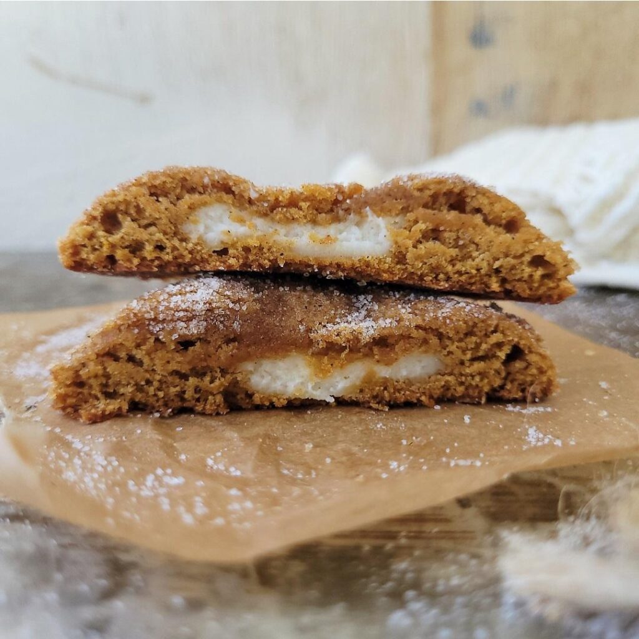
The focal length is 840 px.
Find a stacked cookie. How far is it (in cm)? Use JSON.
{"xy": [309, 294], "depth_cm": 13.3}
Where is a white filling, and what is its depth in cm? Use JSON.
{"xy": [294, 234], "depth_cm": 12.9}
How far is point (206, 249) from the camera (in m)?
0.13
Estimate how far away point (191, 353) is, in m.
0.13
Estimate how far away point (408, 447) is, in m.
0.12
